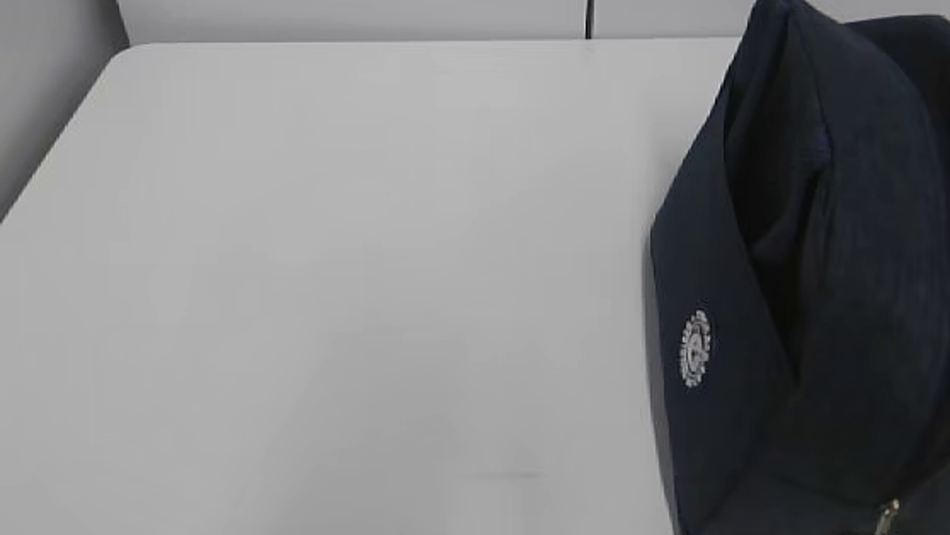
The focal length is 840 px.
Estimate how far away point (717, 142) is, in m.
0.43
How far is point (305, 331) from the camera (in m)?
0.49
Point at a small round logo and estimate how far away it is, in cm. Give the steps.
Location: (695, 350)
Edges: (695, 312), (695, 387)
Apparent size = 387 - 312 = 75 px
Physical size ≈ 3.6 cm
Distance = focal length × physical size / apparent size = 840 × 3.6 / 75 = 40.3 cm
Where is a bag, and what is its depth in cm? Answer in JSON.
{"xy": [852, 270], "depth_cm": 30.5}
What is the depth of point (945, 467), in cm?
31.4
